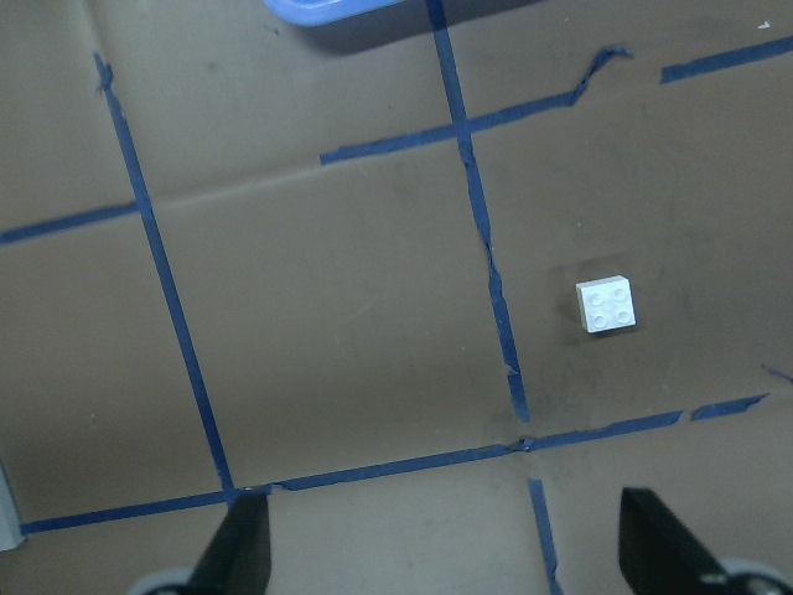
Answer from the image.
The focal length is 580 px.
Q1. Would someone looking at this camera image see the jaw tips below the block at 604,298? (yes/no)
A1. yes

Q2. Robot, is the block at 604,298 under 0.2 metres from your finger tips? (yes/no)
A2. no

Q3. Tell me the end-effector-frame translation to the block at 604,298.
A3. 0.126 metres to the right, then 0.032 metres up, then 0.234 metres forward

